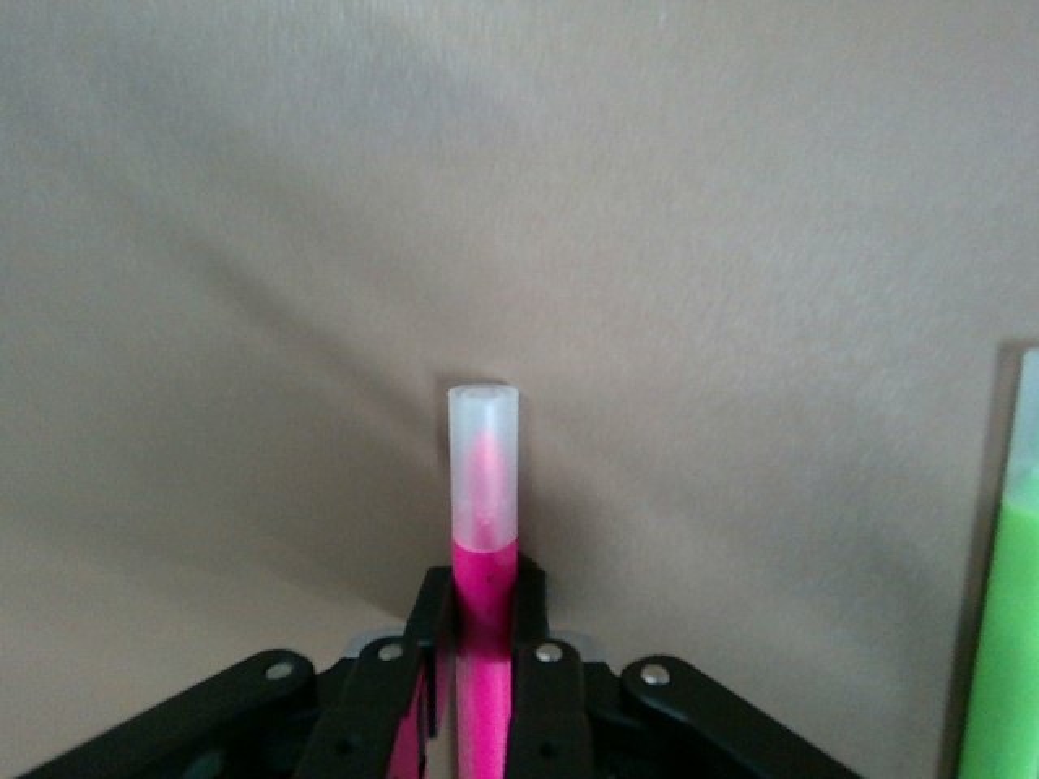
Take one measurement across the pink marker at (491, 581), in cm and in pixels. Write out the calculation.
Real size ≈ 1.3 cm
Endpoints: (455, 581), (513, 581)
Size in pixels = 513 − 455 = 58 px
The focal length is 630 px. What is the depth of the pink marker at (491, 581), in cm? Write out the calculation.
Distance from the camera = focal length × real size / size in pixels = 630 × 1.3 / 58 = 14.1 cm
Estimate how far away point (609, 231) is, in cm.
13.1
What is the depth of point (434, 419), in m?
0.144
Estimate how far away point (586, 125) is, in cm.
12.7
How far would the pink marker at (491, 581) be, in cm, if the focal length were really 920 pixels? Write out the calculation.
Distance from the camera = focal length × real size / size in pixels = 920 × 1.3 / 58 = 20.6 cm
